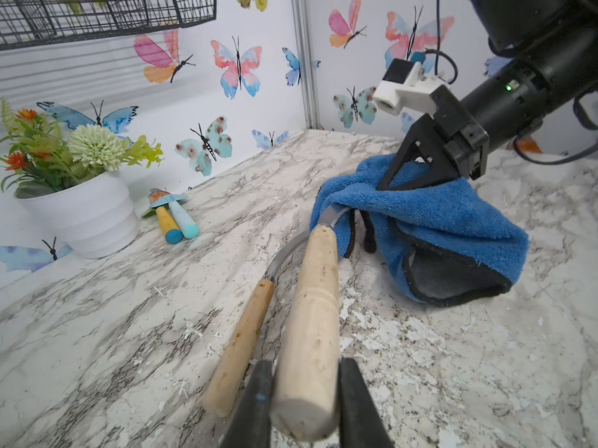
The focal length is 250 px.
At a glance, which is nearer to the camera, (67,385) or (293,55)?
(67,385)

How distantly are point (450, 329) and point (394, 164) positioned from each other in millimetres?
158

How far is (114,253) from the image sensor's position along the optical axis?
1.312ft

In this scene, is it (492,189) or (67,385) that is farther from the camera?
(492,189)

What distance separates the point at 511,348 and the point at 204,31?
69.8 centimetres

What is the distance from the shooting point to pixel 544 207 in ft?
1.12

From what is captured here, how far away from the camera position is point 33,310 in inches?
12.81

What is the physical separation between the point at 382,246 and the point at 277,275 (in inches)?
5.11

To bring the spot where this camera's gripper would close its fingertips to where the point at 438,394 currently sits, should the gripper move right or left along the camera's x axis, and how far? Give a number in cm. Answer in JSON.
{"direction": "right", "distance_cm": 10.8}

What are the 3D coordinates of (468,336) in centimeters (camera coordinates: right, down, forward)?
(15.0, 9.3, 22.4)

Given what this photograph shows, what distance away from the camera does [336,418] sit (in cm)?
6.6

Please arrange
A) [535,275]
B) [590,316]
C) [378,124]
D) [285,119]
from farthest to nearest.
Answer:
[285,119]
[378,124]
[535,275]
[590,316]

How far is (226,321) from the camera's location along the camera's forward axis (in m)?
0.27

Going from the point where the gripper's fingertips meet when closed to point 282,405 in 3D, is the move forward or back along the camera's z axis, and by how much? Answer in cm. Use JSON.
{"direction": "back", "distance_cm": 2.7}

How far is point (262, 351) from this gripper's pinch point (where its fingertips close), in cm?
16.2

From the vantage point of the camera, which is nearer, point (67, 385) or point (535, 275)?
point (67, 385)

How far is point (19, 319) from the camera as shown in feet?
1.04

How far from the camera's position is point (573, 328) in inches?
8.53

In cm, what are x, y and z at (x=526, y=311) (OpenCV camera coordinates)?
(21.0, 7.6, 23.3)

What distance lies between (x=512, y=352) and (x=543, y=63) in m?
0.21

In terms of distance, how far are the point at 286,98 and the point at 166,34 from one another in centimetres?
33.6

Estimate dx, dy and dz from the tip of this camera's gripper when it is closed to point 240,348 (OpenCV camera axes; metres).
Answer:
(-0.051, 0.052, 0.127)

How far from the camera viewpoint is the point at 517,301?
0.24m

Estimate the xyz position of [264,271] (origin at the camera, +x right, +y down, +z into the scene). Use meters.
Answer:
(-0.045, 0.057, 0.324)

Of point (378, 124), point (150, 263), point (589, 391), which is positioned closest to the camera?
point (589, 391)

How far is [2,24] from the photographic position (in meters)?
0.32

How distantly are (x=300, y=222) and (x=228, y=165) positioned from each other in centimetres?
34.9
